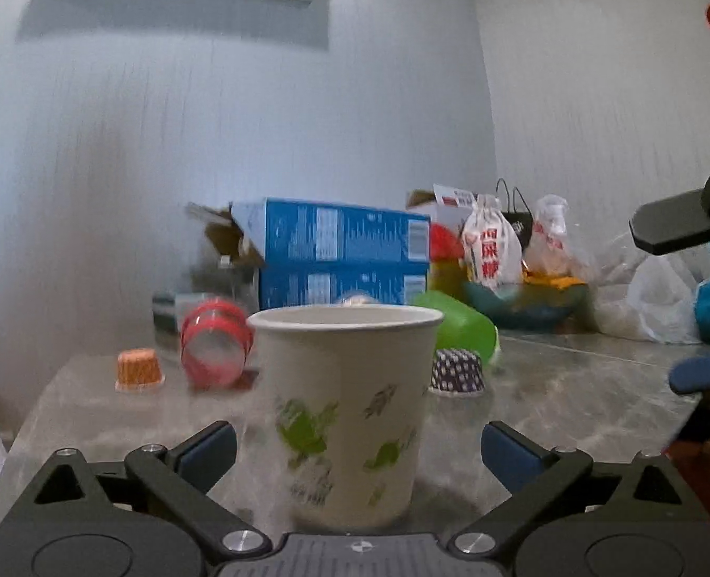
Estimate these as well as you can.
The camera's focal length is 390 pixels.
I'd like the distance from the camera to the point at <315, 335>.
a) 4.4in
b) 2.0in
a
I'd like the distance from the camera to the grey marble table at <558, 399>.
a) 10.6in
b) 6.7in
a
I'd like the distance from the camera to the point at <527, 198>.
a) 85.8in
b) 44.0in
b
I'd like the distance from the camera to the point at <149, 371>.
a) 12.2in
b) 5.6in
a
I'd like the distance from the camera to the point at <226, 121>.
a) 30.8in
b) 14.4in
a
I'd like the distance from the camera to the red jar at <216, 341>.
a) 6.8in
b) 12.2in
b
